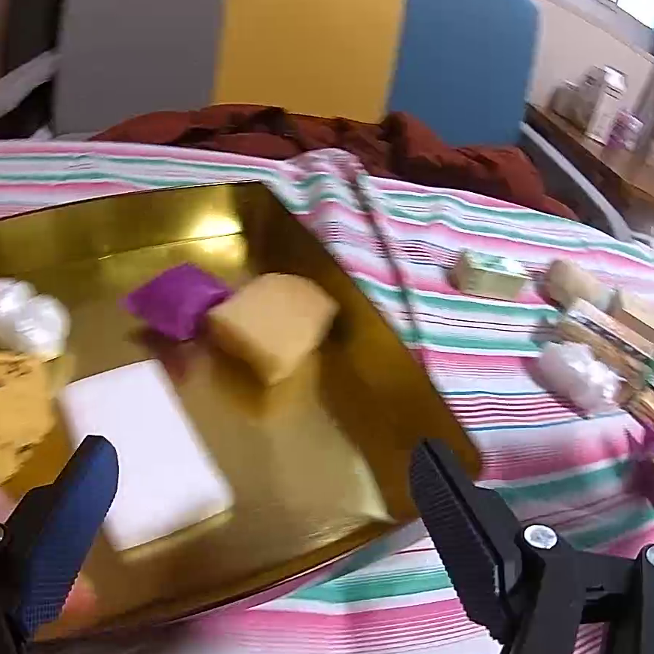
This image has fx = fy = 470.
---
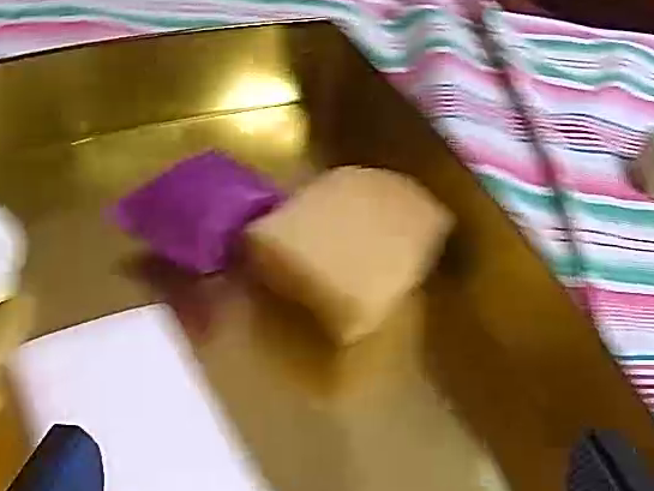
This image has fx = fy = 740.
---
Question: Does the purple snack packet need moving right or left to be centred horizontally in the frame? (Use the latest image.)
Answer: Right.

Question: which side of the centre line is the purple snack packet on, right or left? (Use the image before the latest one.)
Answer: Left.

